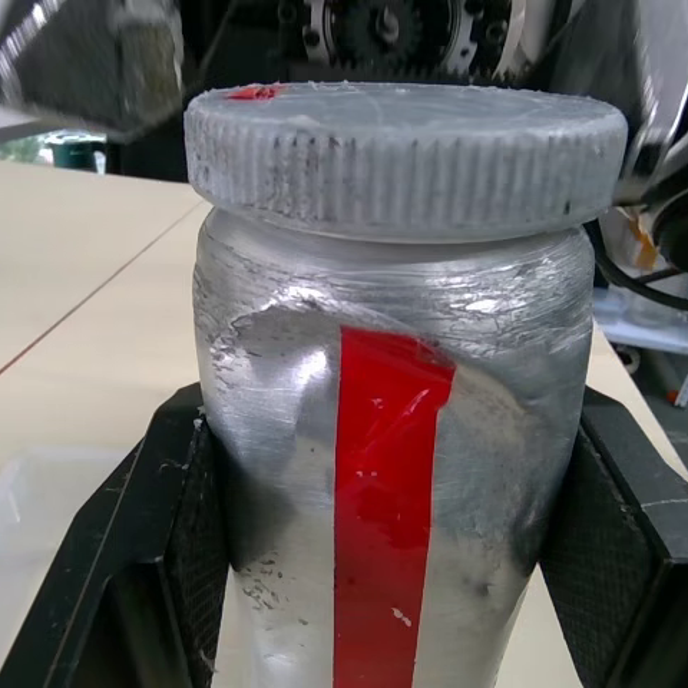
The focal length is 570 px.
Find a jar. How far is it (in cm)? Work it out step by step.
Location: (392, 475)
Endpoints: (202, 385), (582, 385)
Apparent span = 582 - 202 = 380 px
Physical span ~ 4.5 cm
Distance = focal length * physical span / apparent span = 570 * 4.5 / 380 = 6.8 cm
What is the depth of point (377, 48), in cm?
11.3
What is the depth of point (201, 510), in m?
0.069
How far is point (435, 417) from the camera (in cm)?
6.0
